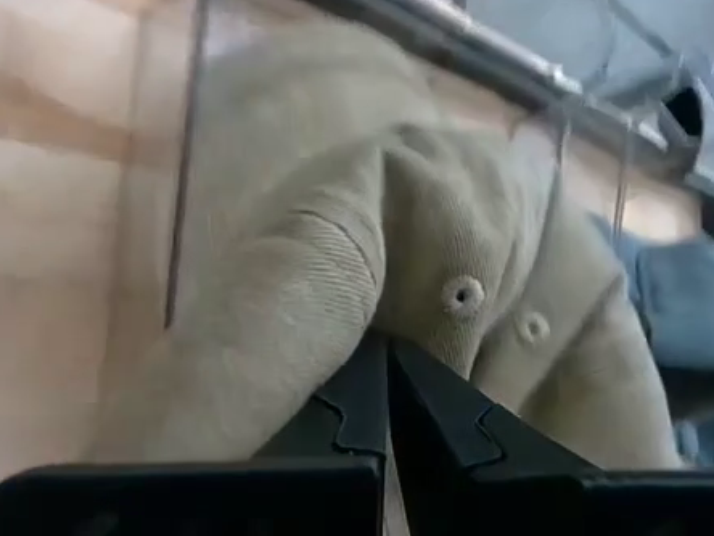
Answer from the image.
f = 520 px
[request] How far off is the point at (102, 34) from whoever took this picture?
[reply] 19.3 centimeters.
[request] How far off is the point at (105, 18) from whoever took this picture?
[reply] 19.3 centimeters.
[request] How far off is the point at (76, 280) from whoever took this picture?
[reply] 18.4 centimeters.
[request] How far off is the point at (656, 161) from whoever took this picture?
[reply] 47.5 centimeters.
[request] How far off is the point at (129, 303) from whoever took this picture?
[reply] 19.5 centimeters.
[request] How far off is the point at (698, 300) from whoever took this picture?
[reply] 24.6 centimeters.
